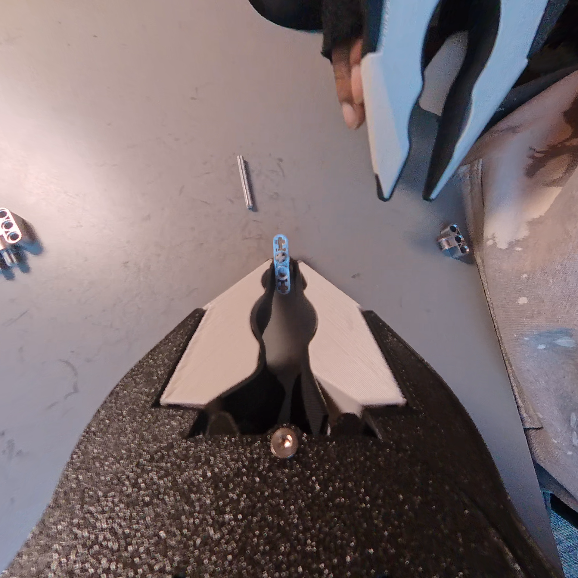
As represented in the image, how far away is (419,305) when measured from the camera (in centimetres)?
16.0

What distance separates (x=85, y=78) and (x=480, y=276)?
0.310 metres

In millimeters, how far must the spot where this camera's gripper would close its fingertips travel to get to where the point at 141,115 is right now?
150

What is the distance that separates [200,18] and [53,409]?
294 mm

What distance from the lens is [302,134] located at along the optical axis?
0.596ft

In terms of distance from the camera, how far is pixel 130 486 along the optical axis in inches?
1.80

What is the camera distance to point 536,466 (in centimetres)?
15.9

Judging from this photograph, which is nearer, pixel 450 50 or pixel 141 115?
pixel 450 50

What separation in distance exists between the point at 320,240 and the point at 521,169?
0.145 metres

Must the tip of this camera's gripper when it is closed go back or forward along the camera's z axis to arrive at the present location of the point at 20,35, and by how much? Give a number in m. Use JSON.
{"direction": "forward", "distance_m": 0.020}

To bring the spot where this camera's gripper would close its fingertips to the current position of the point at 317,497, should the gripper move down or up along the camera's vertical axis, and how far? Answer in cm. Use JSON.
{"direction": "down", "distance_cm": 5.3}

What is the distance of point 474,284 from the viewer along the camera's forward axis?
0.167m

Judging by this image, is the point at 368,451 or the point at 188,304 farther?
the point at 188,304

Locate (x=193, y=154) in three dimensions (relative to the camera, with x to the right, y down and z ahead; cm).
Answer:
(-6.6, -9.3, 16.7)

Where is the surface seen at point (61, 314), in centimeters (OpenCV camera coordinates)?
(-12.6, 1.4, 13.4)

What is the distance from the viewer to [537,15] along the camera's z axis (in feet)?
0.325

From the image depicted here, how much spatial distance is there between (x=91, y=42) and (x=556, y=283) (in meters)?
0.338

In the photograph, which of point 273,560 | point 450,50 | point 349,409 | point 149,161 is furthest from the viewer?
point 149,161

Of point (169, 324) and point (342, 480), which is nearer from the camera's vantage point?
point (342, 480)

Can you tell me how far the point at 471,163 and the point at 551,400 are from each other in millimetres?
167

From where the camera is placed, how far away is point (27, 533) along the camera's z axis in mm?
111

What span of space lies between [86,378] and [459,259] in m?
0.241

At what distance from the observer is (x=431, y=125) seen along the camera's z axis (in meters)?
0.198

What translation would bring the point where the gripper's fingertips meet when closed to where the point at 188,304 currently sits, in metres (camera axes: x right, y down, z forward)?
(-0.060, 0.024, -0.009)

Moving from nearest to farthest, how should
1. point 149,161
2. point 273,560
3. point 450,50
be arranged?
1. point 273,560
2. point 450,50
3. point 149,161

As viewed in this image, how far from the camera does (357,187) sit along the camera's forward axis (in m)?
0.176

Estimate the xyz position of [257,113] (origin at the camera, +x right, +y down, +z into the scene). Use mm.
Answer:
(-23, -131, 181)
